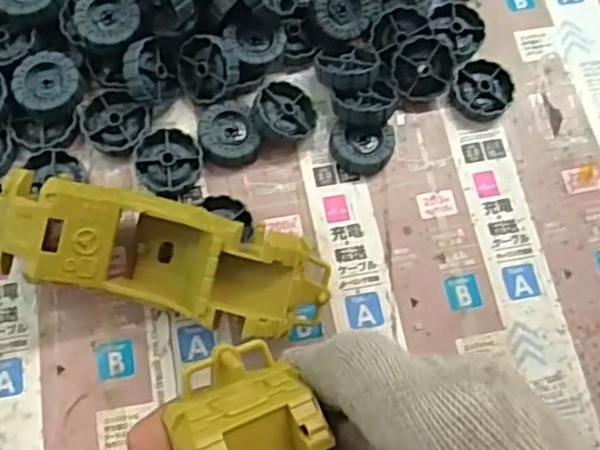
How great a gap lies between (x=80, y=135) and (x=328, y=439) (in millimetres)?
243

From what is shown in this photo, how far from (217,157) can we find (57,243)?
0.106 meters

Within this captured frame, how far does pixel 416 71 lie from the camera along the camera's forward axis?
15.45 inches

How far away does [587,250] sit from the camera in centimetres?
38.5

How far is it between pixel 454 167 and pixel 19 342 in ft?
0.894

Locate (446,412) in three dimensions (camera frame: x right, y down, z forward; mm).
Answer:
(46, 59, 203)

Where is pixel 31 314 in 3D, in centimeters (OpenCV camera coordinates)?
(-14.9, 4.9, 35.4)

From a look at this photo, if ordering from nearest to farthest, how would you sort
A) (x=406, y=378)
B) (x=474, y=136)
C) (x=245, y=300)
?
1. (x=406, y=378)
2. (x=245, y=300)
3. (x=474, y=136)

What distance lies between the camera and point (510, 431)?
7.94 inches

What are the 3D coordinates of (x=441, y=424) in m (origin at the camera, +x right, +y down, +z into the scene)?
(0.044, 0.063, 0.202)

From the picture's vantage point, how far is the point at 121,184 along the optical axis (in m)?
0.378

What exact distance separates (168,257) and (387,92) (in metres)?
0.167

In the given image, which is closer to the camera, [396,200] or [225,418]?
[225,418]

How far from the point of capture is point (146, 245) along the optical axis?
1.143 feet

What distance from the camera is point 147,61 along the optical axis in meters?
0.372

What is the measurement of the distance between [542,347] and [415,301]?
7.6 cm

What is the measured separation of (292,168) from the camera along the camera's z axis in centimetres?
38.7

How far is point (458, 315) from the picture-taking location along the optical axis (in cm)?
37.0

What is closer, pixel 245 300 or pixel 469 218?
pixel 245 300

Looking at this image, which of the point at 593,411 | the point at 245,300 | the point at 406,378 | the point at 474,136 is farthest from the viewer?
the point at 474,136

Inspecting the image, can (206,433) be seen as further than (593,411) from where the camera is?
No

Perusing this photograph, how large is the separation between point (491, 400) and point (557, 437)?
0.029 meters

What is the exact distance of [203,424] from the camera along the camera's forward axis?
224 mm
